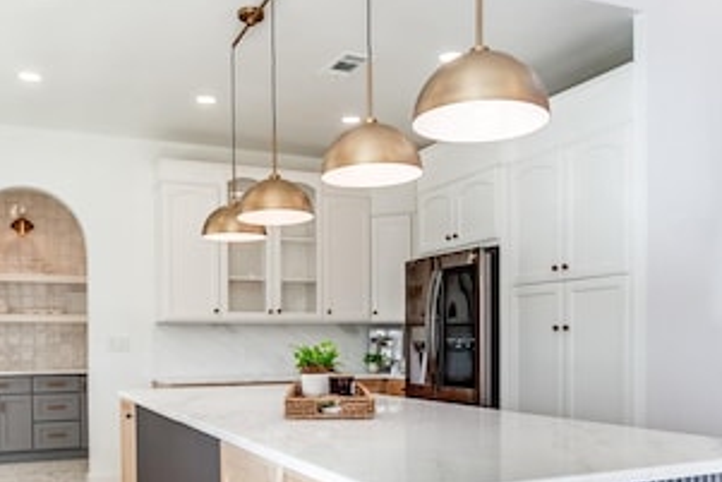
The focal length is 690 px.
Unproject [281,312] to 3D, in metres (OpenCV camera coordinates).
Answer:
(-0.67, 0.61, 5.62)

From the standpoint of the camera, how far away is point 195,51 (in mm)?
4025

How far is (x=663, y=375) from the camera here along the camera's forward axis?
3472mm

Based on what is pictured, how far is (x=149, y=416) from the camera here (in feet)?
9.77

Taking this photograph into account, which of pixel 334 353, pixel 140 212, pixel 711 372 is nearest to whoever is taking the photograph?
pixel 334 353

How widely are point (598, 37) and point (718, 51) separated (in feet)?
2.02

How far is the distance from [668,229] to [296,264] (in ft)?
9.96

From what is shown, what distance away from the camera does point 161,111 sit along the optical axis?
5.01 metres

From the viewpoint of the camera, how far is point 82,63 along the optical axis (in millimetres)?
4130

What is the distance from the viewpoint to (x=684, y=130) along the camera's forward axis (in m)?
3.67

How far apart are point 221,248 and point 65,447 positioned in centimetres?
255

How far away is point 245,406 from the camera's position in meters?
2.63

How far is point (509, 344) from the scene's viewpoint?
425 centimetres

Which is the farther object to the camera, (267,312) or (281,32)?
(267,312)

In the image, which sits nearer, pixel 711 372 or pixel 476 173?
pixel 711 372

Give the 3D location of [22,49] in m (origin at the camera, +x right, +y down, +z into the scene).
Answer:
(-1.89, -1.05, 3.89)

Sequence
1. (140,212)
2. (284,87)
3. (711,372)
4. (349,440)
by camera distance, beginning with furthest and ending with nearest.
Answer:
(140,212)
(284,87)
(711,372)
(349,440)

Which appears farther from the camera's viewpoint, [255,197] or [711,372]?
[711,372]

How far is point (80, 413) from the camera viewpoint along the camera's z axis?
614 centimetres

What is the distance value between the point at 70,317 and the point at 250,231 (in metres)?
3.93

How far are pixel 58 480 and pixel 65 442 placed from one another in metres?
0.94

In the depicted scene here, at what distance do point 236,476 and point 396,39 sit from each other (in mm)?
2799

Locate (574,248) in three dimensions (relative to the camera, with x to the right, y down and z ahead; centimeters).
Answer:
(113, 6, 388)
